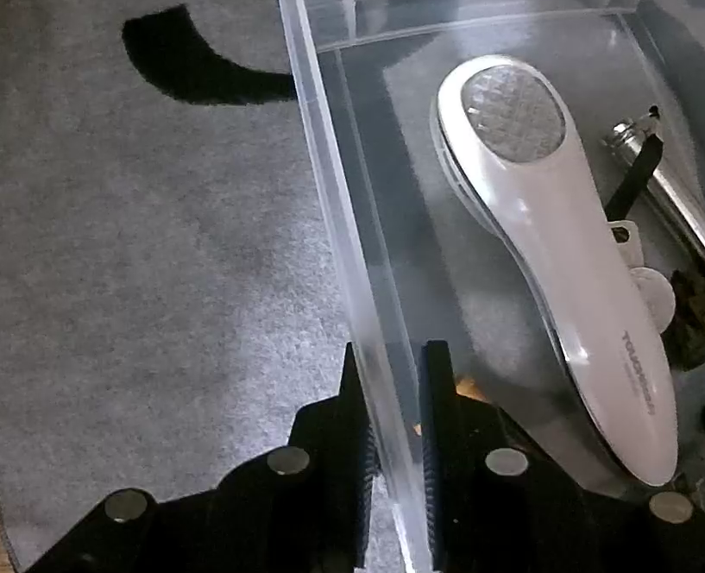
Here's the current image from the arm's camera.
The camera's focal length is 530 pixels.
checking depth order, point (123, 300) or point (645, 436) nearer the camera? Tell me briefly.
Going with point (645, 436).

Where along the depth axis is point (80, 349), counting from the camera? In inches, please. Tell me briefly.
6.8 inches.

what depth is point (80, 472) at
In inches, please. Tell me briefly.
Depth: 6.5 inches.

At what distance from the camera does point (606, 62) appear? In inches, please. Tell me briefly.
Maybe 7.3 inches.

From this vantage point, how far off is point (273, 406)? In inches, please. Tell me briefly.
Point (273, 406) sits about 6.5 inches away.

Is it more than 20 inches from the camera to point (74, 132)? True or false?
false

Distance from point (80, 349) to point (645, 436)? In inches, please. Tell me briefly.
Around 7.5 inches, point to point.

